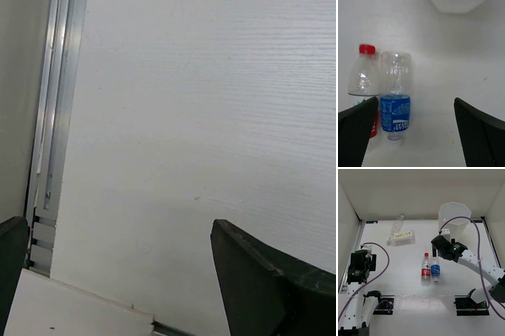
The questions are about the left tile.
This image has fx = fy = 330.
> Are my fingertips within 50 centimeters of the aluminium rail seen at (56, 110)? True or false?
True
